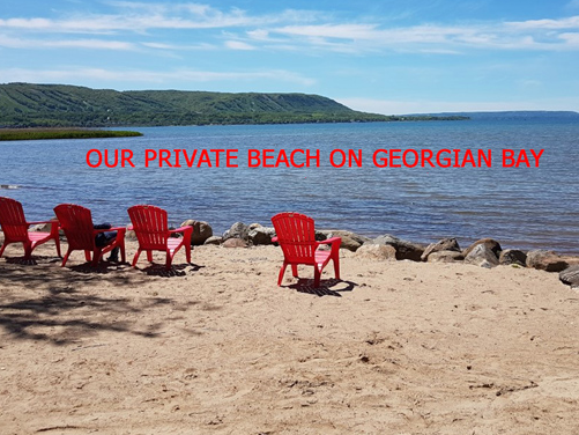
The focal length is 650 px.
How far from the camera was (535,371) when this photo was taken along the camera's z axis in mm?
4970

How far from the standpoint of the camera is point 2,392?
4.54 meters

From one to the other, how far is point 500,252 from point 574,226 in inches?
189

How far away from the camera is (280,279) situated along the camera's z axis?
7.89m

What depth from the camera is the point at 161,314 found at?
657 cm

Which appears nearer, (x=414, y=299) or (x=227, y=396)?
(x=227, y=396)

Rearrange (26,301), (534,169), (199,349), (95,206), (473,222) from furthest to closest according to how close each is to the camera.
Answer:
1. (534,169)
2. (95,206)
3. (473,222)
4. (26,301)
5. (199,349)

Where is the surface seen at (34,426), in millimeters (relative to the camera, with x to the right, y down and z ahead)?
(-1576, 1288, 4048)

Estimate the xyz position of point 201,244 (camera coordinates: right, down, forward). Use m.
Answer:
(-1.71, 0.53, 12.72)

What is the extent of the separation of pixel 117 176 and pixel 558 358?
91.0 ft

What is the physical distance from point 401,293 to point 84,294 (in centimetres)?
361

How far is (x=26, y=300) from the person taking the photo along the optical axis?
6.98 meters

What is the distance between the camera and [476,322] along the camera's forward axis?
6378mm

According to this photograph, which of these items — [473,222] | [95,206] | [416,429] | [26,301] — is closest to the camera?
[416,429]

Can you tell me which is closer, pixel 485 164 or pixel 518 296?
pixel 518 296

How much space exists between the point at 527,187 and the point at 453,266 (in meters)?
14.3

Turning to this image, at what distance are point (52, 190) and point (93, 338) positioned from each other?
66.3ft

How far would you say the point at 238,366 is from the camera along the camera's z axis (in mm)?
5065

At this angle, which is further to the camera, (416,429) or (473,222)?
(473,222)

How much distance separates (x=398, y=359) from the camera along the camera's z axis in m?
5.23

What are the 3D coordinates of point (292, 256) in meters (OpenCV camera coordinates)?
(0.04, 0.47, 7.90)

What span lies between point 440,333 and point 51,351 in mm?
3410

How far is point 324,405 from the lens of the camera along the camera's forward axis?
4322 millimetres
